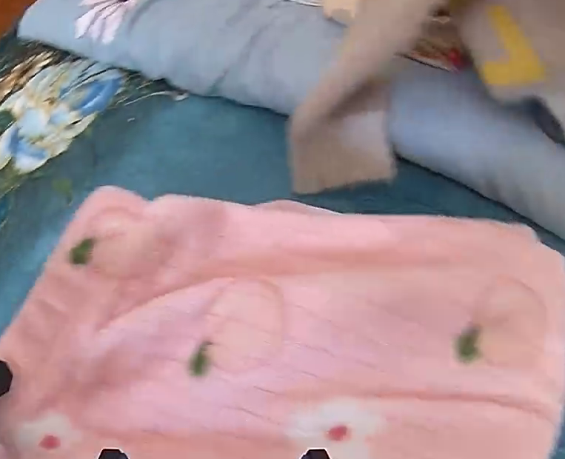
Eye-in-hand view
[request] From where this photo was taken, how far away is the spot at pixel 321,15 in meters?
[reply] 0.402
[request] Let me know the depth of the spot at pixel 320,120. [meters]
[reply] 0.294
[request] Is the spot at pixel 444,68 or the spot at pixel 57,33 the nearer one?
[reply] spot at pixel 444,68
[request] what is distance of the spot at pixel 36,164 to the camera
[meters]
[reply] 0.440
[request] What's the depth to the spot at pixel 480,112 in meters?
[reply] 0.304
